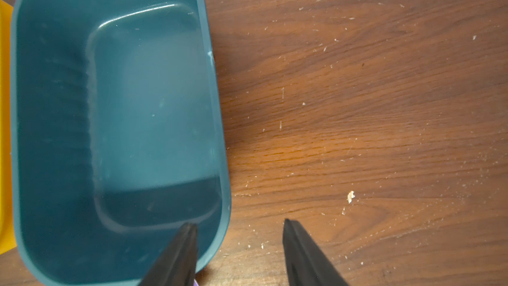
left or right from the fingertips to the dark teal storage box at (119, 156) ... left
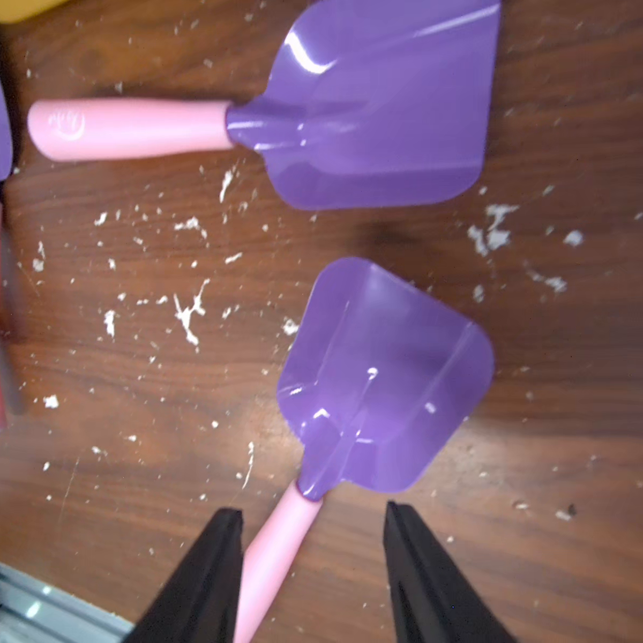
left or right from the fingertips to the shovel at (365, 126) ... right
